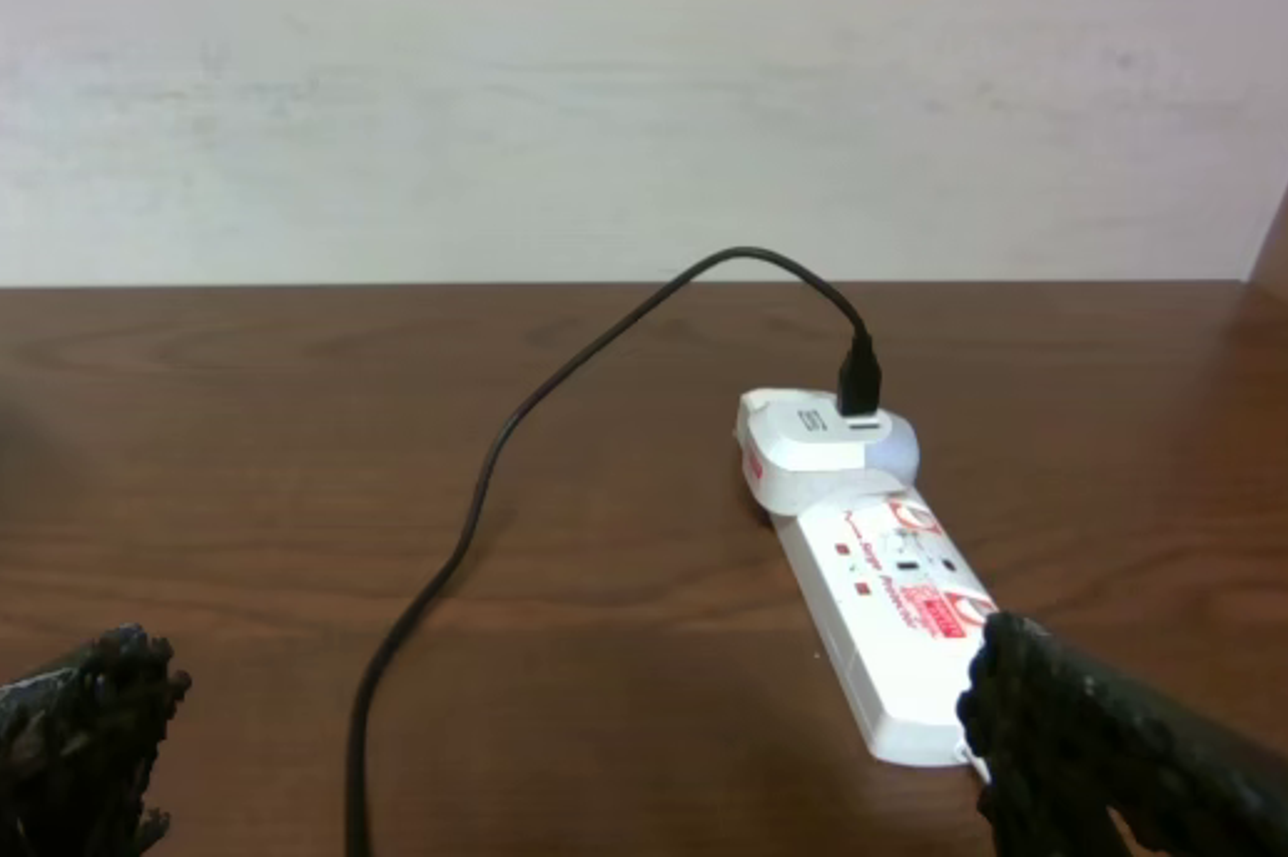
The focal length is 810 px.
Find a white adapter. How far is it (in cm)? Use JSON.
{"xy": [893, 591], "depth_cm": 30.3}
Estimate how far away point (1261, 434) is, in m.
0.440
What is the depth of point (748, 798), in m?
0.255
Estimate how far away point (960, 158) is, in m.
0.575
